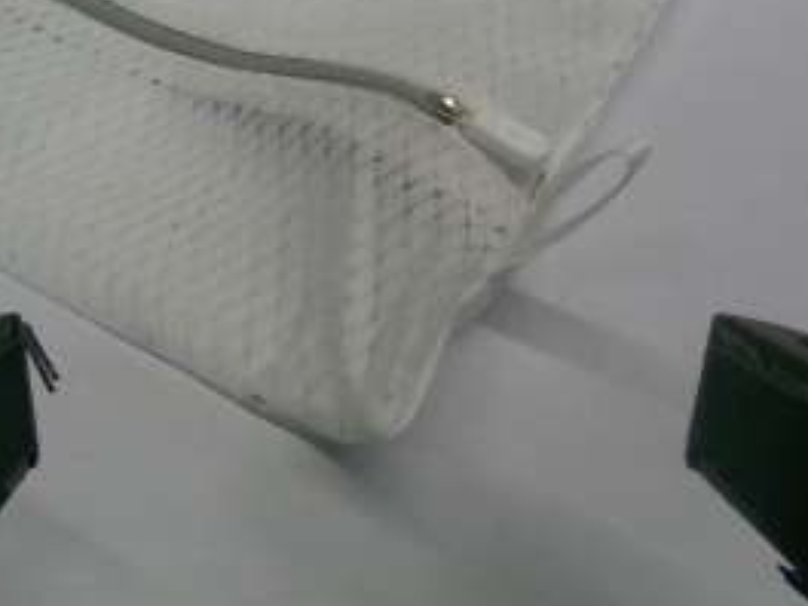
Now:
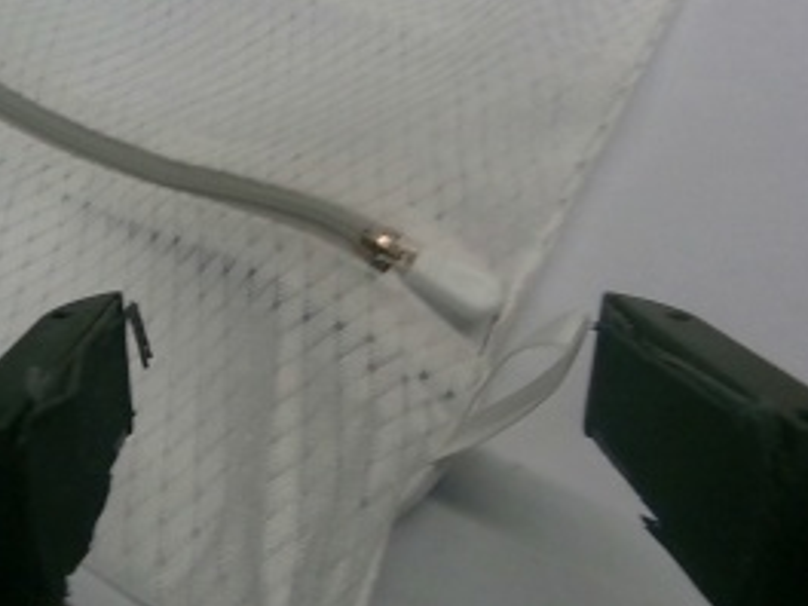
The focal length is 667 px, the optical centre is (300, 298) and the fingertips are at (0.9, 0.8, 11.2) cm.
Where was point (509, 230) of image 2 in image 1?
[555, 108]
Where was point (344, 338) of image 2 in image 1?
[411, 173]
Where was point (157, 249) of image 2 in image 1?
[240, 118]
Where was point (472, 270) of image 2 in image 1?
[523, 128]
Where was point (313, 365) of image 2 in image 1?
[385, 193]
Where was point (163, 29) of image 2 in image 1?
out of view
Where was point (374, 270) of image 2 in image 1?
[439, 123]
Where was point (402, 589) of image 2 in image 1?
[456, 389]
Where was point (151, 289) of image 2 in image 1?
[235, 149]
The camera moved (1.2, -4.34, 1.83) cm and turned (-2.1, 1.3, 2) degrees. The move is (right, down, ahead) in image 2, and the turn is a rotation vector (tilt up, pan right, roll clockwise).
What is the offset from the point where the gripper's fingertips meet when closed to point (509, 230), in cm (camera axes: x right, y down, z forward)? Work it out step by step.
Same point in image 1: (555, 108)
Lens distortion: small
With the camera's turn undone = (555, 108) rotated by (2.1, -1.3, -2) degrees = (533, 74)
Disparity in y = 74 - 230 = -156 px
Pixels from centre = 74 - 298 = -224 px
Depth = (focal length * move down - pixels from centre * move ahead) / disparity = (667 * (-4.34) - (-224) * 1.83) / (-156) = (-2894.78 - (-409.92)) / (-156) = -2484.86 / (-156) = 15.9 cm
Right of the camera = (x - centre x) * depth / focal length = (509 - 300) * 15.9 / 667 = 5.0 cm
Down from the camera = (y - centre y) * depth / focal length = (230 - 298) * 15.9 / 667 = -1.6 cm
From the fingertips = (right, down, depth) - fingertips = (5.0, -1.6, 15.9) - (0.9, 0.8, 11.2) = (4.1, -2.4, 4.7) cm
Would the fingertips close on that exact spot? no
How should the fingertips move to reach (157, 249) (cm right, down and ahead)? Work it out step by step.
Same point in image 1: (240, 118)
Lens distortion: small
With the camera's turn undone = (240, 118) rotated by (2.1, -1.3, -2) degrees = (217, 94)
Disparity in y = 94 - 249 = -155 px
Pixels from centre = 94 - 298 = -204 px
Depth = (focal length * move down - pixels from centre * move ahead) / disparity = (667 * (-4.34) - (-204) * 1.83) / (-155) = (-2894.78 - (-373.32)) / (-155) = -2521.46 / (-155) = 16.3 cm
Right of the camera = (x - centre x) * depth / focal length = (157 - 300) * 16.3 / 667 = -3.5 cm
Down from the camera = (y - centre y) * depth / focal length = (249 - 298) * 16.3 / 667 = -1.2 cm
From the fingertips = (right, down, depth) - fingertips = (-3.5, -1.2, 16.3) - (0.9, 0.8, 11.2) = (-4.4, -2.0, 5.1) cm
Would the fingertips close on that exact spot? no
